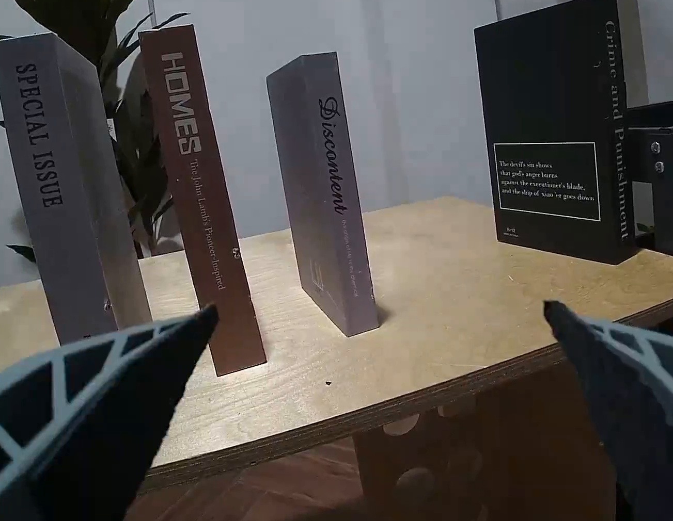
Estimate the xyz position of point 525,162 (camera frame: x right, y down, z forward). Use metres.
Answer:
(0.216, -0.108, 0.551)

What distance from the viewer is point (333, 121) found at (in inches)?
15.76

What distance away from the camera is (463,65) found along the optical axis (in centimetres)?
183.2

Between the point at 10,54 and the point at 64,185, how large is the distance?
0.091 meters

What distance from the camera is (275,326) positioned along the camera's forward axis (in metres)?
0.496

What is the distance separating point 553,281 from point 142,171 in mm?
1364

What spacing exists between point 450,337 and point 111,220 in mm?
288

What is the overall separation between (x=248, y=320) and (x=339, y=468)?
1.169 metres

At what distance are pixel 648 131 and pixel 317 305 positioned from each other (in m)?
0.389

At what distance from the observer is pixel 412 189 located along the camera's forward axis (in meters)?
1.899

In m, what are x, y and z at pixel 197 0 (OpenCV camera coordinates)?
(-0.527, -0.933, 1.727)

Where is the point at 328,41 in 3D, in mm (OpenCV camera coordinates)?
(-47, -844, 1865)

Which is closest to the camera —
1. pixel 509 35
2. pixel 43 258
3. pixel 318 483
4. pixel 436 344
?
pixel 43 258

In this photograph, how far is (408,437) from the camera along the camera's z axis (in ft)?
2.315

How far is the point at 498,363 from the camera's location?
1.178ft

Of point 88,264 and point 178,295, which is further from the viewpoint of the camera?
point 178,295

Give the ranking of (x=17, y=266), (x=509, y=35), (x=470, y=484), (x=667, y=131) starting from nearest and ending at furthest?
(x=667, y=131) < (x=509, y=35) < (x=470, y=484) < (x=17, y=266)

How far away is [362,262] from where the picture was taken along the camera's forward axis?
17.03 inches

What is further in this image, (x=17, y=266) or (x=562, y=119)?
(x=17, y=266)

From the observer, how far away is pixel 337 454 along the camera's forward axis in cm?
150.6

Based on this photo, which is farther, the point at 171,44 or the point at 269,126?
the point at 269,126

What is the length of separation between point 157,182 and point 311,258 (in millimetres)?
1198

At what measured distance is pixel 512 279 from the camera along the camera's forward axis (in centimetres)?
50.1
